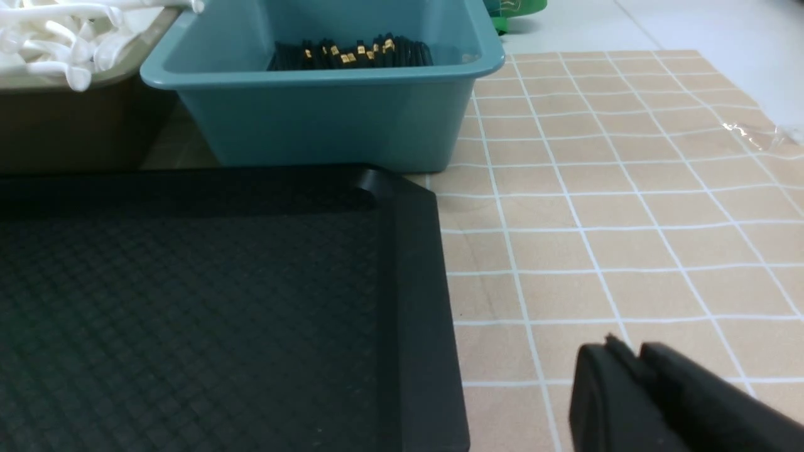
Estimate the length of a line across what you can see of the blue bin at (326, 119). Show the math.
True size: about 19.2 cm
Opposite edges: (153, 86), (472, 86)
Size in the image = 472 - 153 = 319 px
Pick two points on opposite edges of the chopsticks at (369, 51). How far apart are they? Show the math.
True size: about 16.0 cm
Opposite edges: (272, 55), (429, 49)
Size in the image = sqrt((429 - 272)^2 + (55 - 49)^2) = 157 px
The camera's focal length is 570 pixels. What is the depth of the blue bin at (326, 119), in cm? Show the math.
Distance = focal length * true size / size in the image = 570 * 19.2 / 319 = 34.3 cm
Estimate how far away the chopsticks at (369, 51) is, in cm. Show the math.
Distance = focal length * true size / size in the image = 570 * 16.0 / 157 = 58.1 cm
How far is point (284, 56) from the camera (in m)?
0.579
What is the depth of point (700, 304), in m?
0.311
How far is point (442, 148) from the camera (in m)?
0.400
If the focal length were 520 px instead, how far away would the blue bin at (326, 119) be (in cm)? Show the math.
Distance = focal length * true size / size in the image = 520 * 19.2 / 319 = 31.3 cm
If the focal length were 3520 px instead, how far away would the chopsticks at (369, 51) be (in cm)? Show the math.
Distance = focal length * true size / size in the image = 3520 * 16.0 / 157 = 358.7 cm
